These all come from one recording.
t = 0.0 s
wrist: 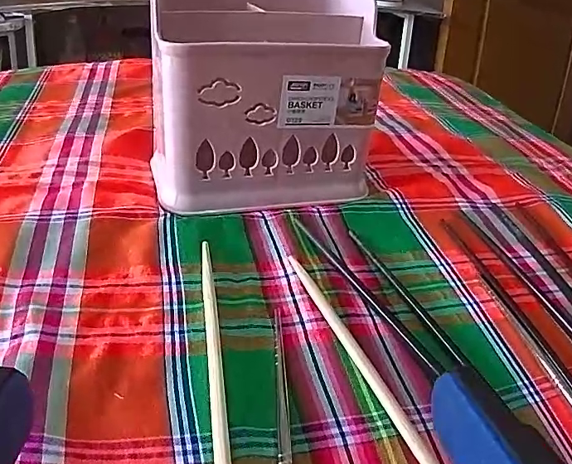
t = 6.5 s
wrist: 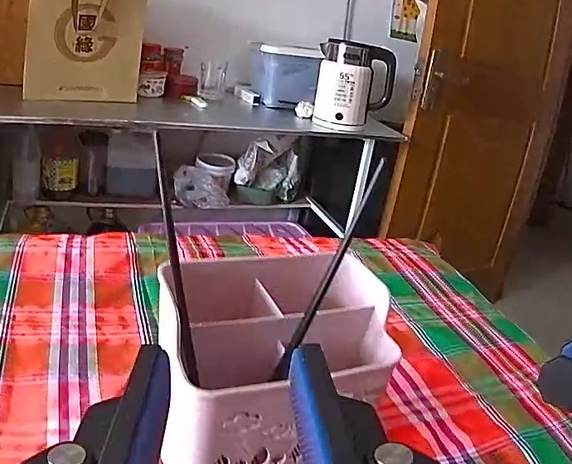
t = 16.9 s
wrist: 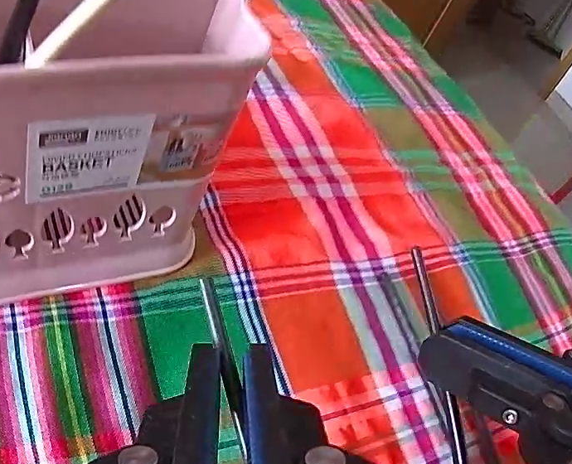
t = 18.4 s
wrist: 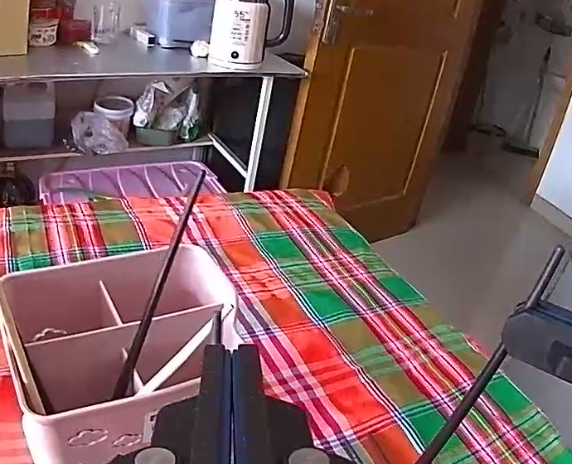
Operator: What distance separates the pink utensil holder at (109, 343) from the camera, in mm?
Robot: Somewhere near 302 millimeters.
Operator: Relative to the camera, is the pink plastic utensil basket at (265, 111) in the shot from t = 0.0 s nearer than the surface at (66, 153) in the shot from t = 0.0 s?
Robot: Yes
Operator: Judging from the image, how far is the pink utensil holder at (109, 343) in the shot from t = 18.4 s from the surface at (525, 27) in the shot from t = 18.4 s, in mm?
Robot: Around 3987 millimeters, point to point.
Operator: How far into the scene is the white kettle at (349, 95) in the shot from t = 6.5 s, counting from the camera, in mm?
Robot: The white kettle at (349, 95) in the shot from t = 6.5 s sits about 1314 millimeters away.
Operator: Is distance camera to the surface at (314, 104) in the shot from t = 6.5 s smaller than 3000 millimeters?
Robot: Yes
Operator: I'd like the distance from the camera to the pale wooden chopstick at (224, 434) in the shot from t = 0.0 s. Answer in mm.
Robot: 184 millimeters.
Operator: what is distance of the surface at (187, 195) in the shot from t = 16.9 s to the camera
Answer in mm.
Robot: 189 millimeters from the camera.
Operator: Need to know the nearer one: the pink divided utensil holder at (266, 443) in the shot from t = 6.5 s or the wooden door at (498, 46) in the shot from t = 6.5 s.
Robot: The pink divided utensil holder is closer.
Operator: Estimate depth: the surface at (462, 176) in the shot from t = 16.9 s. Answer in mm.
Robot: I'd estimate 351 millimeters.
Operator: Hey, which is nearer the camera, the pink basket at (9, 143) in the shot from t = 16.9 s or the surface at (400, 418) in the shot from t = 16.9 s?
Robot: I'd say the pink basket at (9, 143) in the shot from t = 16.9 s.
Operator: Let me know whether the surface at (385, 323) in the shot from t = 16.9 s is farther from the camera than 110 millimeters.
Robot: Yes
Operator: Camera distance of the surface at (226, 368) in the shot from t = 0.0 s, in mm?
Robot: Estimated at 217 millimeters.
